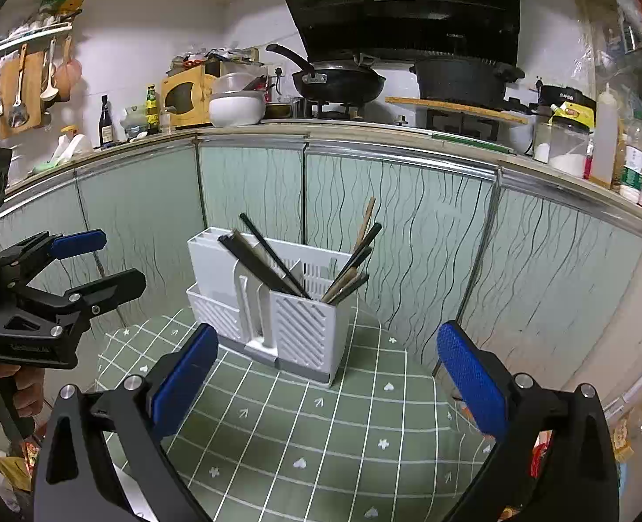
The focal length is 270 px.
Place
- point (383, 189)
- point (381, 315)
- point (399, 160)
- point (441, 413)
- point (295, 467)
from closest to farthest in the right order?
1. point (295, 467)
2. point (441, 413)
3. point (399, 160)
4. point (383, 189)
5. point (381, 315)

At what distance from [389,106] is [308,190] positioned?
63.6 cm

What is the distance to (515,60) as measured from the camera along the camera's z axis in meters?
0.551

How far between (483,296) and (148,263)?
983mm

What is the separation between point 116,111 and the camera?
852 millimetres

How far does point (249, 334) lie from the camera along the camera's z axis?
384mm

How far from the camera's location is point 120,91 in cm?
82.0

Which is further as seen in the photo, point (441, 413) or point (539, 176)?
point (539, 176)

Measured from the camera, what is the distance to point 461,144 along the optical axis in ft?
1.472

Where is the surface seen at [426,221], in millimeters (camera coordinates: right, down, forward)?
(227, -84, 548)

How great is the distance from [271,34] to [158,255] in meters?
1.227

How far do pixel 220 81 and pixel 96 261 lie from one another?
675 millimetres

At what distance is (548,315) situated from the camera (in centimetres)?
45.2

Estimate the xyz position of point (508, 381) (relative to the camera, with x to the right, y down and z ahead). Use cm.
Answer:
(6.0, 4.0, 6.5)

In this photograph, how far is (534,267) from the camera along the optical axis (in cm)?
43.8

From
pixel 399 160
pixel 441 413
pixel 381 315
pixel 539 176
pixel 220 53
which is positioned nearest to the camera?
pixel 441 413

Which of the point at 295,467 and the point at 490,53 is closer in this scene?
the point at 295,467

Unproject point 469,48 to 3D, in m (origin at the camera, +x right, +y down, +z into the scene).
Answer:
(0.525, -0.749, 0.623)

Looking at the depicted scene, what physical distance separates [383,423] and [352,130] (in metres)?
0.561

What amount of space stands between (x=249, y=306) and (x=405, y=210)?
15.53 inches

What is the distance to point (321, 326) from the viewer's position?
0.309 m

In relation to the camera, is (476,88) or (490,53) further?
(490,53)

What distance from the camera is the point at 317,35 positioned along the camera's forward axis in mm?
851
